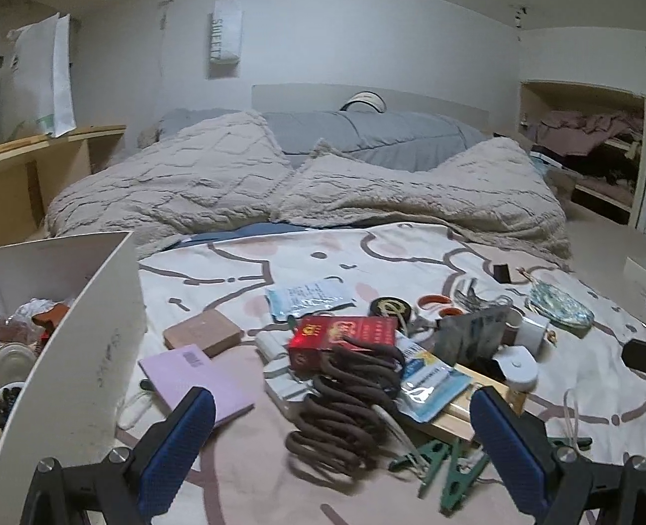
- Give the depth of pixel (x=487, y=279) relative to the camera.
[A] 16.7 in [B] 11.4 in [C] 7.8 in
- A
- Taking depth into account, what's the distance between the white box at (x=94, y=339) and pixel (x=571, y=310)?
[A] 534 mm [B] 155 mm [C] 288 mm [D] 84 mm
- A
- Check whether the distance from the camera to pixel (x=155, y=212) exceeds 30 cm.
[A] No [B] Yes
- B
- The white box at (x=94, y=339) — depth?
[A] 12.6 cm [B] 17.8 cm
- B
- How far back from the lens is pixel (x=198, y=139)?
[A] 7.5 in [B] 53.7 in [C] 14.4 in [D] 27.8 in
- D
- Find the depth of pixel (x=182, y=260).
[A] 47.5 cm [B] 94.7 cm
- A
